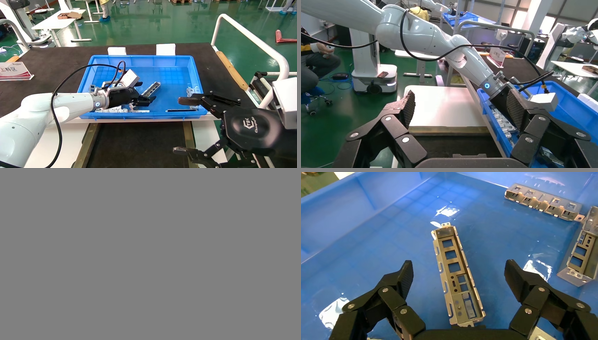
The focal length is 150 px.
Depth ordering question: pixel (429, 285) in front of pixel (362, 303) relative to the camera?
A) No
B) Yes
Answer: A
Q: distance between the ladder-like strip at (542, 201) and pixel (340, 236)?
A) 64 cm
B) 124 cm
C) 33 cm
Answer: C
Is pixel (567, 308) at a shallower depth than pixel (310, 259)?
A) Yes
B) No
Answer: A
